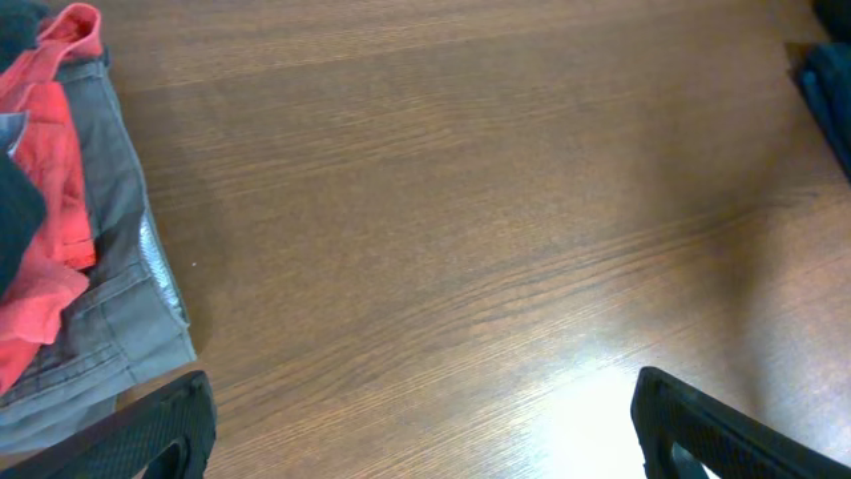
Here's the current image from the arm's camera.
<question>Hooking the black fabric near (21, 201) and towing it rightward across the picture would take it which way, toward the centre or away from the centre?</question>
<answer>Toward the centre</answer>
<question>Going by the picture, should the cloth near (122, 343) be shifted left or right to make it less off-centre?</question>
<answer>Right</answer>
<question>Pushing the cloth near (122, 343) from its left side in the image, would it travel toward the middle or the edge of the photo?</question>
<answer>The middle</answer>
<question>Does the right half of the photo contain less or more of the black fabric near (21, 201) than the left half?</question>
<answer>Less</answer>
